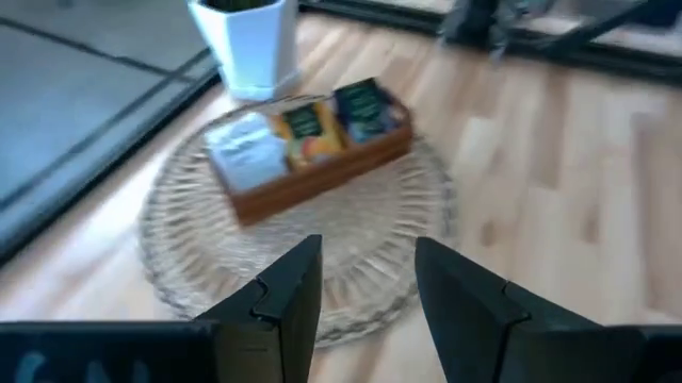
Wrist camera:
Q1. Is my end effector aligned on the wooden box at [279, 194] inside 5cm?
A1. No

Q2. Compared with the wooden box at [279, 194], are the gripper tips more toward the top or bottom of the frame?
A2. Bottom

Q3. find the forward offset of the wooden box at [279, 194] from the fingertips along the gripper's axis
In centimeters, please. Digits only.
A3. 26.8

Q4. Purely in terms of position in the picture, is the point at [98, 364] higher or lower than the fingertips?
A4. Lower

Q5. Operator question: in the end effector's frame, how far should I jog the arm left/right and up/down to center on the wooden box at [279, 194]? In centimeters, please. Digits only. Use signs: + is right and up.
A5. [-8.3, -7.7]

